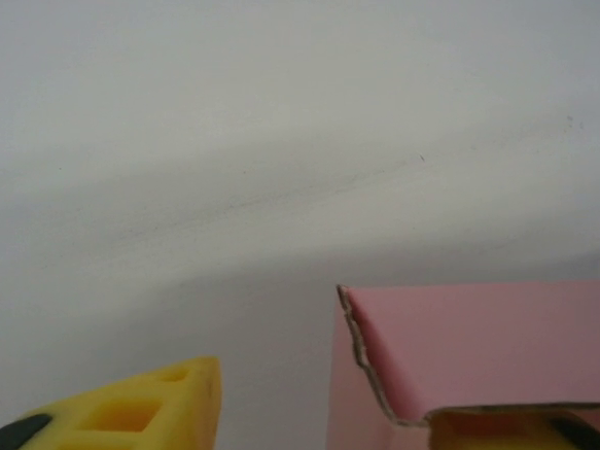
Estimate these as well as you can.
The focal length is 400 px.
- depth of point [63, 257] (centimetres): 16.9
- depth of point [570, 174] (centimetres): 22.1
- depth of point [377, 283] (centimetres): 17.4
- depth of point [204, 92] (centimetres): 23.9
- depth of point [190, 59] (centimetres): 25.7
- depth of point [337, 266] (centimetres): 17.7
